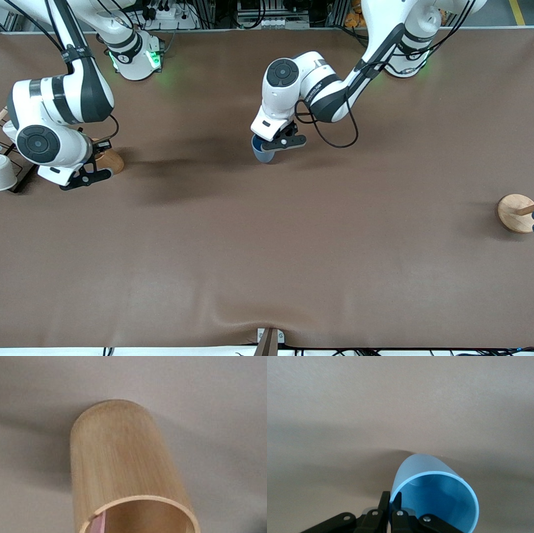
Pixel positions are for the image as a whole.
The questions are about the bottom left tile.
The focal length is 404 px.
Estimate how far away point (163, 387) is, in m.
0.335
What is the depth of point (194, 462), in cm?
38.2
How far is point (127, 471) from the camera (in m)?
0.249
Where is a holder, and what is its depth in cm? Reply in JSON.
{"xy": [127, 491], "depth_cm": 23.4}
